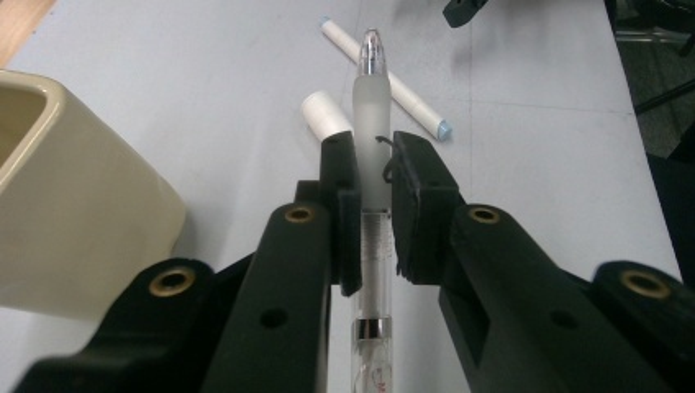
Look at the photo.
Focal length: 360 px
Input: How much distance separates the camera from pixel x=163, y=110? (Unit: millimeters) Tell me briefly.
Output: The distance from the camera to pixel x=163, y=110 is 268 millimetres.
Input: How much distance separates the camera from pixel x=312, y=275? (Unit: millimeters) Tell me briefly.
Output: The distance from the camera to pixel x=312, y=275 is 64 millimetres.
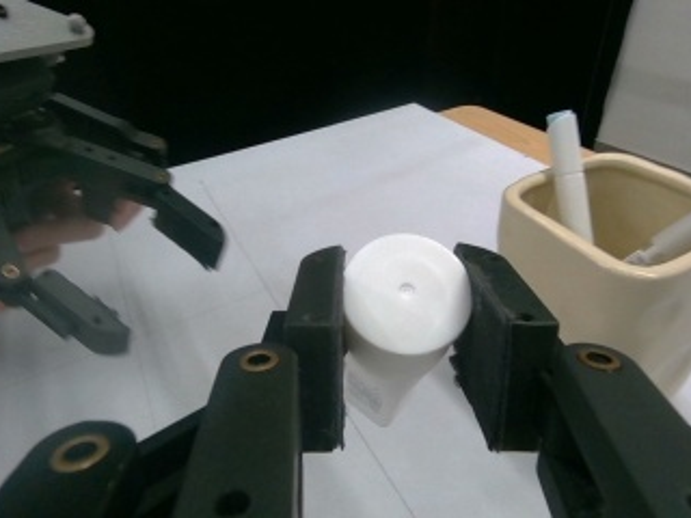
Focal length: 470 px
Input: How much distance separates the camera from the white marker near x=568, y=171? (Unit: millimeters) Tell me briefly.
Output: The distance from the camera to the white marker near x=568, y=171 is 210 millimetres.
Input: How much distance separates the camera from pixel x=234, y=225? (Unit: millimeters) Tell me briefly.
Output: The distance from the camera to pixel x=234, y=225 is 409 millimetres.
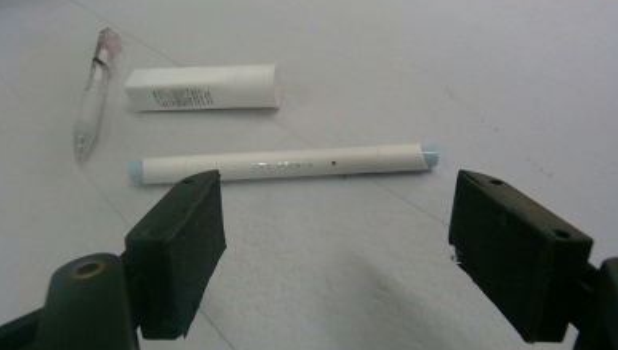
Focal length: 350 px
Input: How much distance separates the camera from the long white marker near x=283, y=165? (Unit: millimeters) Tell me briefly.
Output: The distance from the camera to the long white marker near x=283, y=165 is 163 millimetres.
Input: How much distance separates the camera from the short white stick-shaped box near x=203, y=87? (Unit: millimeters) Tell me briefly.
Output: The distance from the camera to the short white stick-shaped box near x=203, y=87 is 193 millimetres.
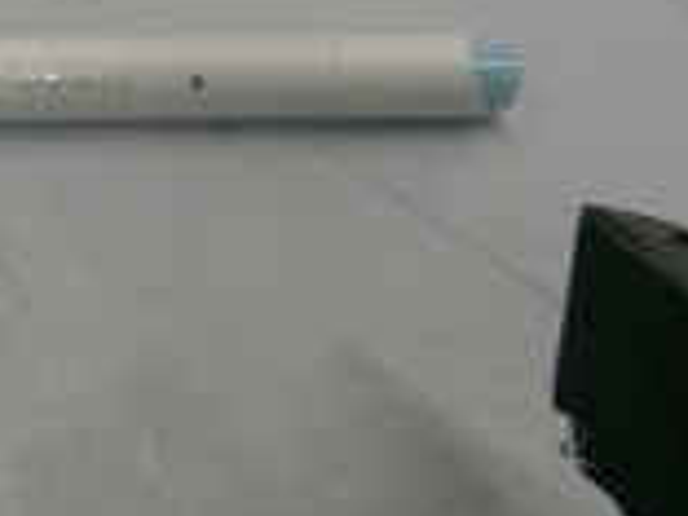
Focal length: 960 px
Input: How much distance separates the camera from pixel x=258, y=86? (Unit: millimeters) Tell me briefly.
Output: The distance from the camera to pixel x=258, y=86 is 144 millimetres.
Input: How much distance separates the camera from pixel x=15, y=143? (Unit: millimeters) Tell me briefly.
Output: The distance from the camera to pixel x=15, y=143 is 142 millimetres.
